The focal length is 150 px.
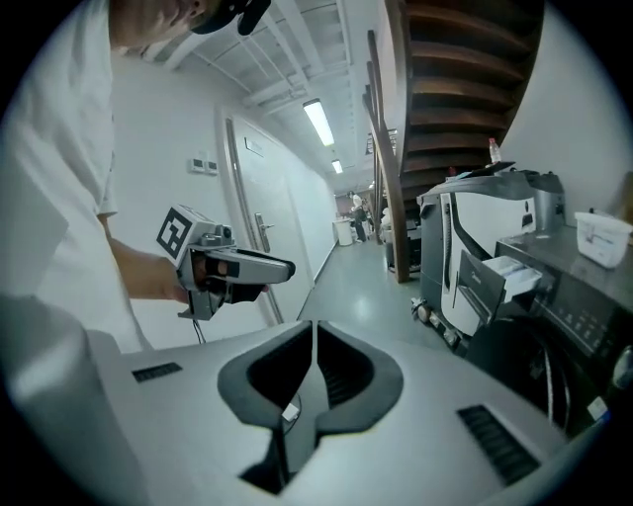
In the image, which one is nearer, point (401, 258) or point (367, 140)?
point (401, 258)

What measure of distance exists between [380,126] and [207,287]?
2.010 m

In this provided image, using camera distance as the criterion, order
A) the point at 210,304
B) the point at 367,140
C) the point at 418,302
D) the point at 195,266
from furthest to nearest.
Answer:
the point at 367,140 → the point at 418,302 → the point at 210,304 → the point at 195,266

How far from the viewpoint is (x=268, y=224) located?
1.300 meters

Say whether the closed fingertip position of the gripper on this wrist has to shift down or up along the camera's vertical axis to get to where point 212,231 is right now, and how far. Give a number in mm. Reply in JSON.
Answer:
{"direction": "up", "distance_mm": 77}

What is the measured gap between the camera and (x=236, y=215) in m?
0.974

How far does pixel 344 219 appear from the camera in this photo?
13.139ft

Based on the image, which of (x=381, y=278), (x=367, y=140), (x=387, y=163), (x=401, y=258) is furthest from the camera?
(x=367, y=140)

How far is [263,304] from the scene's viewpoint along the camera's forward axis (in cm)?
111.5

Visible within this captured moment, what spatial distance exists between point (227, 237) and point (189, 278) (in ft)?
0.260

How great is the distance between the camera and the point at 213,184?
2.623ft

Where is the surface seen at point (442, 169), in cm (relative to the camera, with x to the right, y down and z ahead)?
(145.7, -93.1, 130.8)

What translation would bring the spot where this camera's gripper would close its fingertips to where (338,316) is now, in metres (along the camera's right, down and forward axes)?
(0.226, 0.648, 1.348)

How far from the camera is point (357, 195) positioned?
12.648 feet

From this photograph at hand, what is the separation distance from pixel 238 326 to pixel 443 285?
133.3cm

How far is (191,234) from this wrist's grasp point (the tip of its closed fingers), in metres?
0.164

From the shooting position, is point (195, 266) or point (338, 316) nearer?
point (195, 266)

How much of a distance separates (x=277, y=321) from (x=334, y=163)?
13.295 ft

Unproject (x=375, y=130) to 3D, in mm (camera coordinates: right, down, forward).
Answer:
(654, -1343, 1364)

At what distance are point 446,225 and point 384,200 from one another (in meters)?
1.920

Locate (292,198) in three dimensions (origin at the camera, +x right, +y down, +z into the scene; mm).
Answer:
(-342, -691, 1937)

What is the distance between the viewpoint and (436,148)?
3.506 feet

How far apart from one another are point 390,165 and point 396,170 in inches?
3.37

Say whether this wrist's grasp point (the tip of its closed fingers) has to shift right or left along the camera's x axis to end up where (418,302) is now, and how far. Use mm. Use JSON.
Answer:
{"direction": "right", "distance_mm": 917}

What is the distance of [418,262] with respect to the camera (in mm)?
1836

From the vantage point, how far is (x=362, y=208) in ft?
12.374

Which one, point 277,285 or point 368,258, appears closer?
point 277,285
